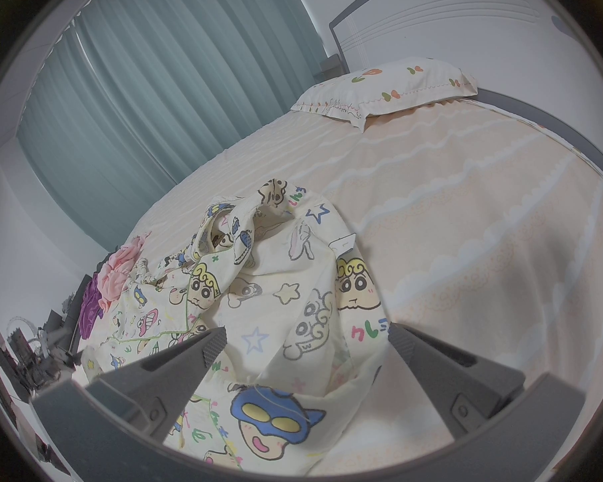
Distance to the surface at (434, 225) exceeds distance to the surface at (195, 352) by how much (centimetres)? 6.3
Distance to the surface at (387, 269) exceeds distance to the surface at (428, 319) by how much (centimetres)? 3.3
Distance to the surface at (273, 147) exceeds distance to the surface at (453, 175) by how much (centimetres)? 31.7
